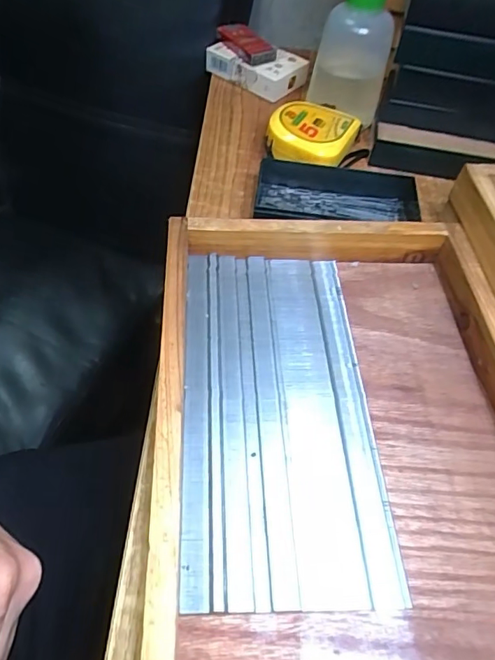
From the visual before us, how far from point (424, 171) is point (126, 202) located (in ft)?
2.275

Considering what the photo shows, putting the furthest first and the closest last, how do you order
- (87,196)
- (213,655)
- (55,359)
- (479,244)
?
(87,196)
(55,359)
(479,244)
(213,655)

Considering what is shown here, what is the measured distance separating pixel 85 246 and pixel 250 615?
72.2 cm

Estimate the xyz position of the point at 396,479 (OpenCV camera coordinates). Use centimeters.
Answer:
(7.7, 7.8, 26.1)

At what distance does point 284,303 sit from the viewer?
0.324m

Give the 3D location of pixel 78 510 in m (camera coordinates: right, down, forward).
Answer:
(-0.166, 0.176, 0.483)

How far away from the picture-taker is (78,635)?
16.98 inches

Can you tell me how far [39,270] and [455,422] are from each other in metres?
0.694

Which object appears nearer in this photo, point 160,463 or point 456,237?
point 160,463

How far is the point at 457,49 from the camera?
41.3 cm

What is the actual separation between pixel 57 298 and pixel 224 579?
2.059ft

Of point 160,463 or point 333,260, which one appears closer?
point 160,463

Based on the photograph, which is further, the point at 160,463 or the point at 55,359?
the point at 55,359

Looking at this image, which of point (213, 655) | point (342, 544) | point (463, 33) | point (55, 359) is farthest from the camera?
point (55, 359)

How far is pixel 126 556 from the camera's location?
0.231 meters

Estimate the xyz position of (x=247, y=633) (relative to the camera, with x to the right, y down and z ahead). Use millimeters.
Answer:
(0, 129, 215)

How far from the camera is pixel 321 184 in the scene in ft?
1.297

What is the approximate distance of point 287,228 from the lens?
1.079ft

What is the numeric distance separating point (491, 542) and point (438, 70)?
38.0 cm

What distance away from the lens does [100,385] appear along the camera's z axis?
0.697 meters

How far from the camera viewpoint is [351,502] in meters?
0.251

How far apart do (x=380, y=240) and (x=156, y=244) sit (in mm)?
821

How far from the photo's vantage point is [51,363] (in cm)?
71.0
